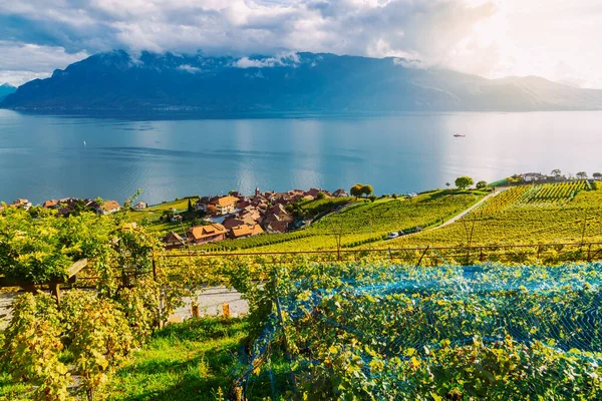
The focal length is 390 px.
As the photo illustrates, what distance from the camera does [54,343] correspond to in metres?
4.89

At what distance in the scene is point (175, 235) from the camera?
44250mm

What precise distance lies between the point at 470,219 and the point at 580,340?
119ft

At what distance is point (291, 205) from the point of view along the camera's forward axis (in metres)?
66.8

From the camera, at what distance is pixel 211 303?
10195 millimetres

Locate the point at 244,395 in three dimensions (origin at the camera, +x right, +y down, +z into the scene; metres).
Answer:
(-0.76, 2.63, 5.25)

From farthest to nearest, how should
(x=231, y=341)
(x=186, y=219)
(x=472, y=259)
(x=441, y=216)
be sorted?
(x=186, y=219) → (x=441, y=216) → (x=472, y=259) → (x=231, y=341)

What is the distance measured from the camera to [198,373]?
6.05 m

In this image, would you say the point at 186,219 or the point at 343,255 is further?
the point at 186,219

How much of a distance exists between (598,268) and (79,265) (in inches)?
389

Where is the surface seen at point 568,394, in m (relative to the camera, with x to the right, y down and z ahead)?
(2.46, 1.78, 3.58)

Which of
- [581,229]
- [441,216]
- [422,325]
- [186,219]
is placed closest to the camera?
[422,325]

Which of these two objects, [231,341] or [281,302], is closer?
[281,302]

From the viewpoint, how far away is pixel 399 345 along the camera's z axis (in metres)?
5.24

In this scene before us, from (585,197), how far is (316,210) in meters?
35.9

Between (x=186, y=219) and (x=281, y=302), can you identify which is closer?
(x=281, y=302)

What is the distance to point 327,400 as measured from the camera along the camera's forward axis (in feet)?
11.7

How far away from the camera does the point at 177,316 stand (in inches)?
352

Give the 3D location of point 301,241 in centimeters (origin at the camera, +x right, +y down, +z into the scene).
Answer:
(5, 386, 3697)

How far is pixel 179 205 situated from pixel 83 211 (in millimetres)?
67509

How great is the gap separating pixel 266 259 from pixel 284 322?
20.7ft

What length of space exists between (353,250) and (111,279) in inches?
377

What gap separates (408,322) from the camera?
5414mm
